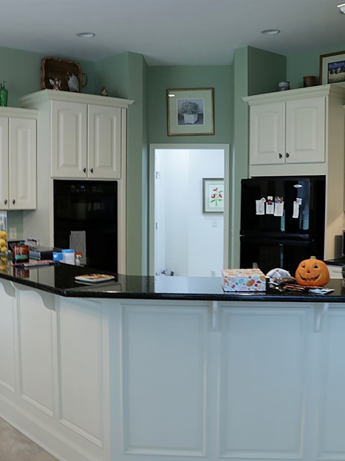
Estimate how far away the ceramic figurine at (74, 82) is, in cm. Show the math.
Edges: (71, 72), (73, 92)
Actual size ≈ 19.2 cm
Apparent size = √((73 − 71)² + (92 − 72)²) = 20 px
Focal length ≈ 550 px
Distance = focal length × actual size ÷ apparent size = 550 × 19.2 ÷ 20 = 528.0 cm
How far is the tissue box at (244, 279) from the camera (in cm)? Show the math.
Edges: (222, 280), (266, 280)
Actual size ≈ 20.3 cm
Apparent size = 266 − 222 = 44 px
Distance = focal length × actual size ÷ apparent size = 550 × 20.3 ÷ 44 = 253.8 cm
